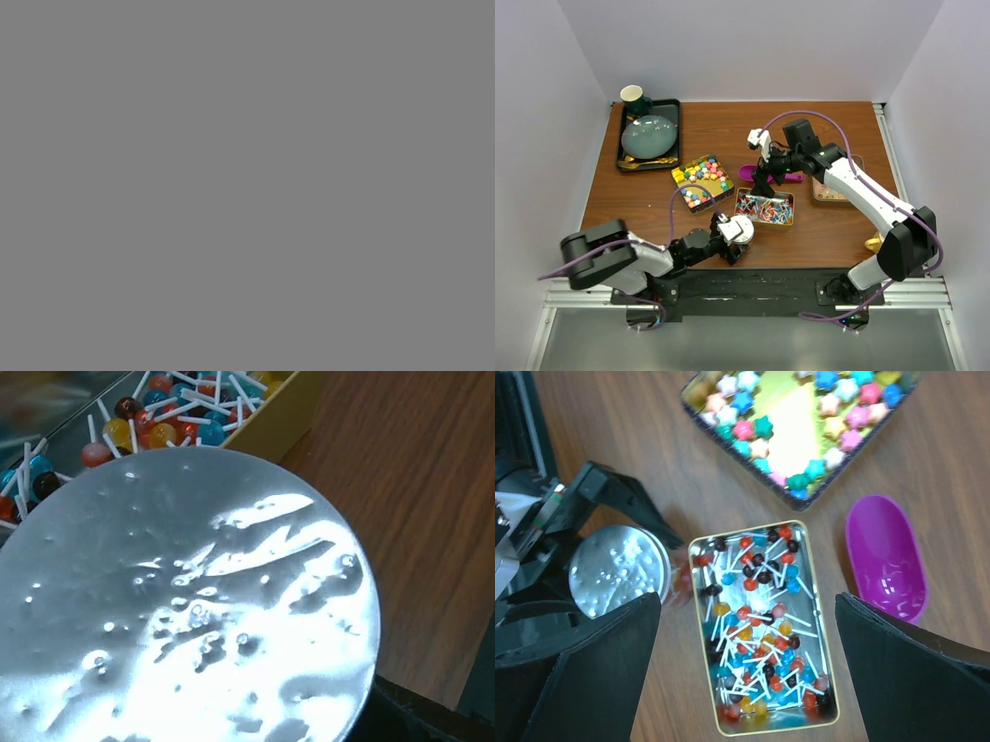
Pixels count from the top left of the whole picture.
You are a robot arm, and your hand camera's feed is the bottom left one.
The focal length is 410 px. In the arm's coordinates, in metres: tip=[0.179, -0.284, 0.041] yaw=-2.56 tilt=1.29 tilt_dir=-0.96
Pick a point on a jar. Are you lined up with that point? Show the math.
Jar: at (175, 645)
Spot straight below the gripper: (200, 662)
Error right in the picture ≈ 0.005 m (measured in the arm's xy plane; from this camera angle, the point appears left of the landing spot)
Error up in the picture ≈ -0.016 m (measured in the arm's xy plane; from this camera angle, the point appears above the landing spot)
Picture right, in the arm's axes = (cos(yaw), sin(yaw)) = (cos(-2.56), sin(-2.56)) = (-0.836, -0.549)
Picture up, in the arm's axes = (-sin(yaw), cos(yaw)) = (0.549, -0.836)
Move = error right × picture right + error up × picture up = 0.005 × (-0.836, -0.549) + (-0.016) × (0.549, -0.836) = (-0.013, 0.011) m
Target = tip + move = (0.179, -0.284) + (-0.013, 0.011) = (0.166, -0.273) m
Length of the move = √((-0.013)² + 0.011²) = 0.017 m
Lined up (within 0.02 m)? 0.017 < 0.02, so yes
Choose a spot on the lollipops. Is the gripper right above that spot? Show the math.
Lollipops: at (164, 419)
Spot straight below the gripper: (200, 662)
Error right in the picture ≈ -0.024 m
Error up in the picture ≈ 0.140 m
Picture right, in the arm's axes = (cos(yaw), sin(yaw)) = (cos(-2.56), sin(-2.56)) = (-0.836, -0.549)
Picture up, in the arm's axes = (-sin(yaw), cos(yaw)) = (0.549, -0.836)
Move = error right × picture right + error up × picture up = -0.024 × (-0.836, -0.549) + 0.140 × (0.549, -0.836) = (0.097, -0.104) m
Target = tip + move = (0.179, -0.284) + (0.097, -0.104) = (0.276, -0.388) m
Length of the move = √(0.097² + (-0.104)²) = 0.142 m
Lined up (within 0.02 m)? 0.142 ≥ 0.02, so no
